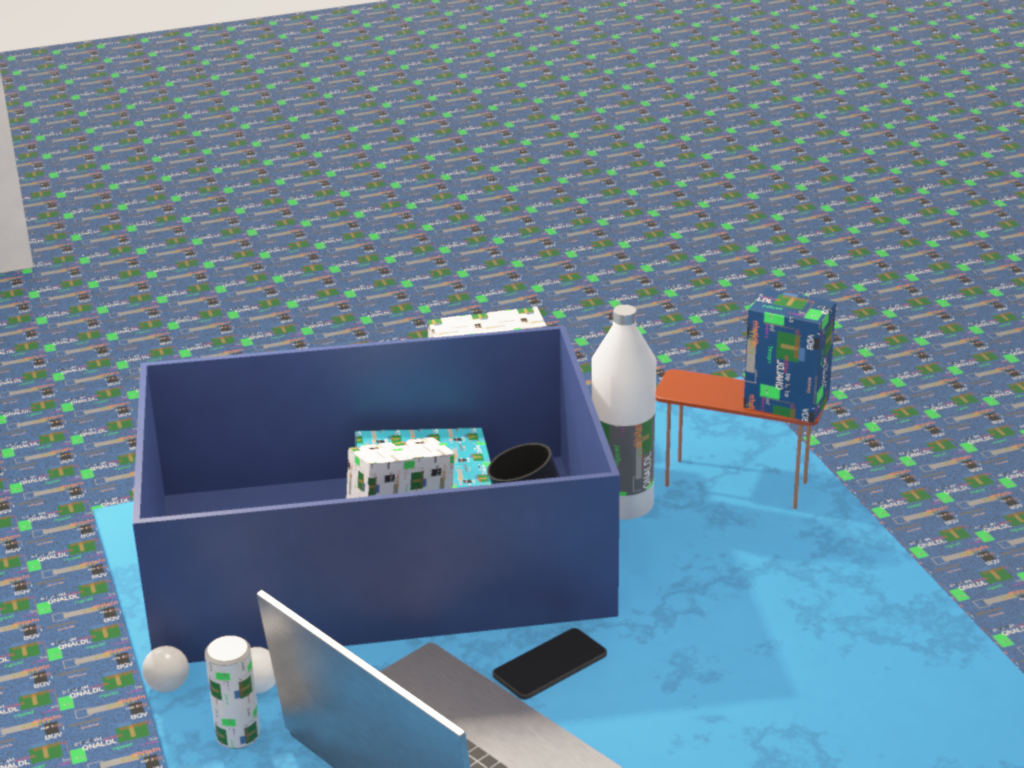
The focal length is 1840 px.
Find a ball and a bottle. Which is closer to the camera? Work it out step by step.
Ball: pixel (165, 669), depth: about 226.2 cm
Bottle: pixel (628, 408), depth: about 251.0 cm
Depths: 226.2 < 251.0
Closer to the camera: ball
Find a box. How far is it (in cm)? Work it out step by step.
Pixel: (399, 468)
Opposite edges: (348, 472), (453, 461)
Apparent span = sqrt((453 - 348)^2 + (472 - 461)^2) = 106 px
Physical span: about 14.0 cm
Distance = focal length * physical span / apparent span = 1840 * 14.0 / 106 = 243.0 cm
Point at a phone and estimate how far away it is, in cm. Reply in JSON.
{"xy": [549, 663], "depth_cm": 231.5}
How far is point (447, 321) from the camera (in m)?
2.681
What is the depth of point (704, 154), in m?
5.666
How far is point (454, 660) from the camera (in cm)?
231.9
